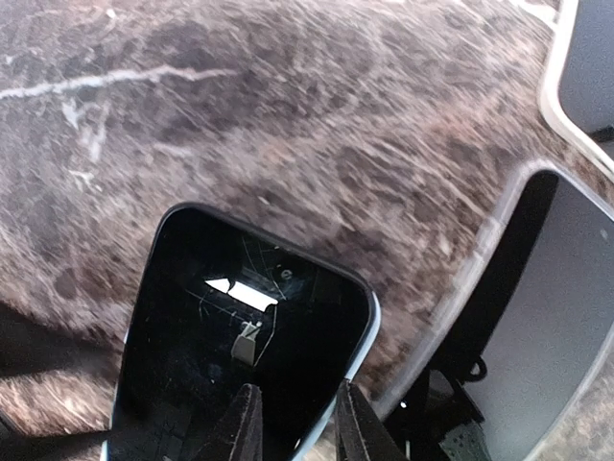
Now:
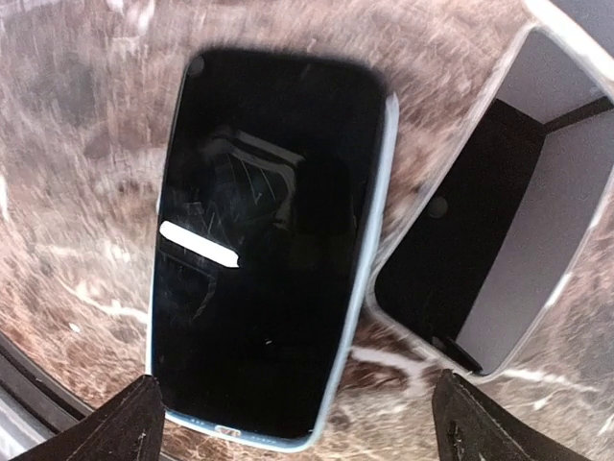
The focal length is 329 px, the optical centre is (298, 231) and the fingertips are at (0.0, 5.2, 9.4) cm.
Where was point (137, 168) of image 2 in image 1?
[102, 319]
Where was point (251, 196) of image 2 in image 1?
[208, 375]
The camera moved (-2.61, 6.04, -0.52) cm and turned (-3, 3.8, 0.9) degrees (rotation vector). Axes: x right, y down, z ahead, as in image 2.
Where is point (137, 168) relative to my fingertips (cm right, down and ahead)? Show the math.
Match in image 1: (102, 319)
Lens distortion: too large to triangulate
Depth: about 12.6 cm
Right of the camera: about -6.8 cm
Down from the camera: about -2.7 cm
From the fingertips = (right, down, depth) - fingertips = (-6.8, -2.7, 12.6) - (0.0, 5.2, 9.4) = (-6.8, -7.9, 3.2) cm
Between the fingers? no
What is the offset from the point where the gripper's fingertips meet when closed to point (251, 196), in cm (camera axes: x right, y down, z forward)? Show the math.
Match in image 1: (208, 375)
Lens distortion: too large to triangulate
Depth: about 11.1 cm
Right of the camera = (x - centre x) * depth / focal length = (251 - 298) * 11.1 / 329 = -1.6 cm
Down from the camera = (y - centre y) * depth / focal length = (196 - 231) * 11.1 / 329 = -1.2 cm
From the fingertips = (right, down, depth) - fingertips = (-1.6, -1.2, 11.1) - (0.0, 5.2, 9.4) = (-1.6, -6.4, 1.7) cm
Between the fingers? no
